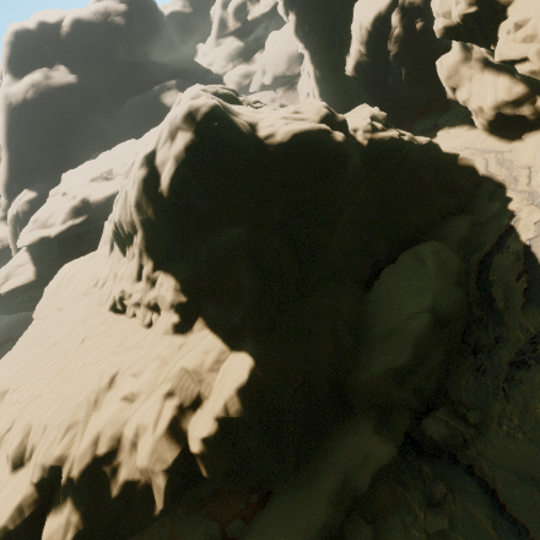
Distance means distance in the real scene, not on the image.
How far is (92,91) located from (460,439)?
8707 centimetres

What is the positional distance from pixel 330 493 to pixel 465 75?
2431 centimetres

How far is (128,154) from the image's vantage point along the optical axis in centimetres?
5534

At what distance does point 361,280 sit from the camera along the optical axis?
54.7 feet

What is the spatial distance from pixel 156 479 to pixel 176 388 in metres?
2.17

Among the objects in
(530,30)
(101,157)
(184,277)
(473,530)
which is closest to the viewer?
(473,530)

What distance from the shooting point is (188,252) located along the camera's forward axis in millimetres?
12703

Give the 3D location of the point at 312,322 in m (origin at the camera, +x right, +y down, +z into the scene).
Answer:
(1.45, 1.71, 12.95)

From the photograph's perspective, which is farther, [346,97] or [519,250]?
[346,97]

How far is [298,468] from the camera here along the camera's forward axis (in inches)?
447

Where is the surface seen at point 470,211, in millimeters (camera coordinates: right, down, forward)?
(9897, -2875, 18202)

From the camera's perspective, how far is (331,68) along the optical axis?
124 feet

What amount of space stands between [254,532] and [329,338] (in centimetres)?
577

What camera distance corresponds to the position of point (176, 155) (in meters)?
11.4

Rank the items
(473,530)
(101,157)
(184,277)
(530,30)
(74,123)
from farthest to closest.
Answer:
(74,123) → (101,157) → (530,30) → (184,277) → (473,530)

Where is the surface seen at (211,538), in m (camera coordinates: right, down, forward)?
(-1.59, 7.68, 11.84)

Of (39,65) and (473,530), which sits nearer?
(473,530)

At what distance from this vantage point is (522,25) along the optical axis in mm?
13981

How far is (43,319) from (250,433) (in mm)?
16769

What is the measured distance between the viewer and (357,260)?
17145 millimetres

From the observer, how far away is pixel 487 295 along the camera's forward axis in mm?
13751

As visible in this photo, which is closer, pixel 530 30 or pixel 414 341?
pixel 414 341

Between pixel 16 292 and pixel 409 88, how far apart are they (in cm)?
4651
